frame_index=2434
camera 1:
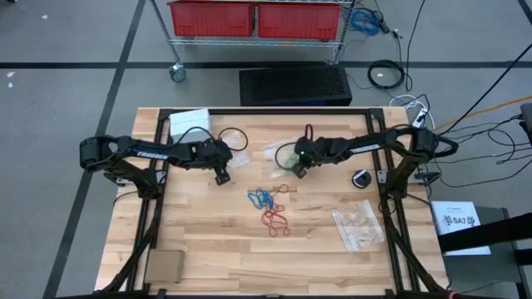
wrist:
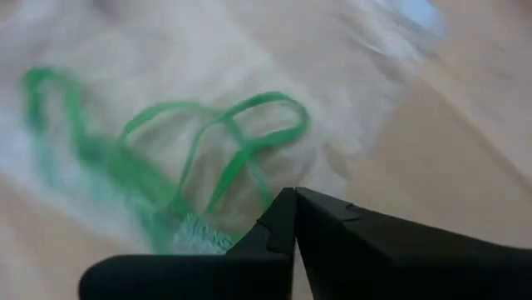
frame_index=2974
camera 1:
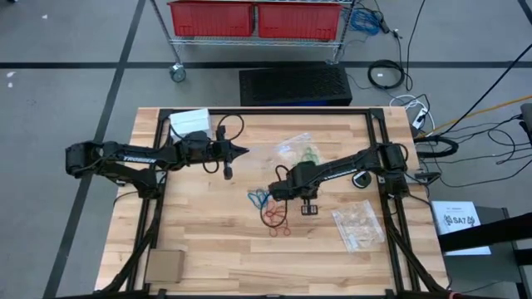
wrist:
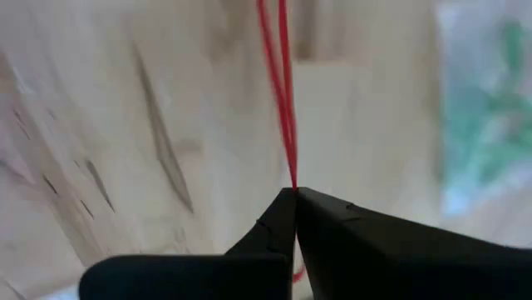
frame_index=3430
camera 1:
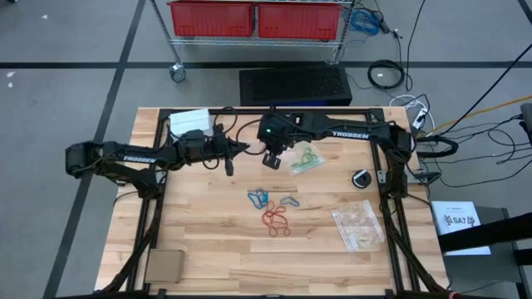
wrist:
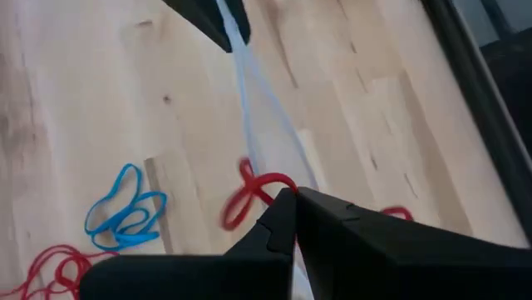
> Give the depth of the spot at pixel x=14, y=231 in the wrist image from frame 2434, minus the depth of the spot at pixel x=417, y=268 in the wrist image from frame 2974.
8 cm
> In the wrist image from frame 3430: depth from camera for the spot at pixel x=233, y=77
30 cm
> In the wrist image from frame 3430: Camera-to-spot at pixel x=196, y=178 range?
28 cm
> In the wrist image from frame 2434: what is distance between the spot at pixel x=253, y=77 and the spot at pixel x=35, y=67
10 cm
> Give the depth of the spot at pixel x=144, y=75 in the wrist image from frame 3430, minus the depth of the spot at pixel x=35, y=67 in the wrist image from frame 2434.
17 cm
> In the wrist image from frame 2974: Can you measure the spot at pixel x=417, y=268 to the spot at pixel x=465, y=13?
15 cm
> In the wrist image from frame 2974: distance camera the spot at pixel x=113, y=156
14 cm
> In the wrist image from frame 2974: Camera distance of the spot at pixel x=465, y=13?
13 cm
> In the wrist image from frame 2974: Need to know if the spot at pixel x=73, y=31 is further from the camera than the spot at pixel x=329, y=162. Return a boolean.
false
